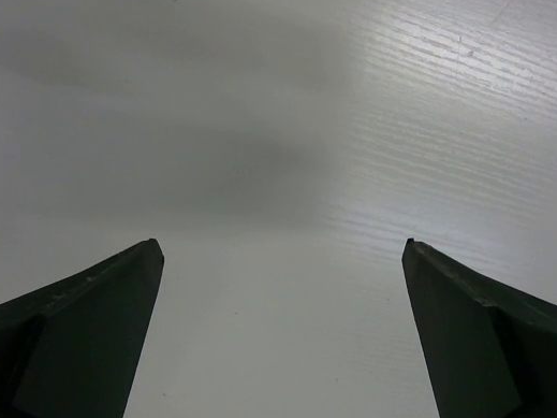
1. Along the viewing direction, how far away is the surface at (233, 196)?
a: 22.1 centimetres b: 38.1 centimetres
a
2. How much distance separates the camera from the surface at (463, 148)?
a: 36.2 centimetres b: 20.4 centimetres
b
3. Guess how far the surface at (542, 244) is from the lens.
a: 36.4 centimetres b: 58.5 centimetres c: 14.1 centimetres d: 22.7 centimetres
d
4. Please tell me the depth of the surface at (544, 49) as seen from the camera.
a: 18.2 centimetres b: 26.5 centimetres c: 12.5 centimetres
a
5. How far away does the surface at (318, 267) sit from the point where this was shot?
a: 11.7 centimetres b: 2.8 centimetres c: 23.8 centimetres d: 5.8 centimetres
c
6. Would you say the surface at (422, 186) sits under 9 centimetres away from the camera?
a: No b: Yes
a
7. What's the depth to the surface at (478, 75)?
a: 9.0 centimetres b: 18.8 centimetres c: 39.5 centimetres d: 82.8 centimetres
b
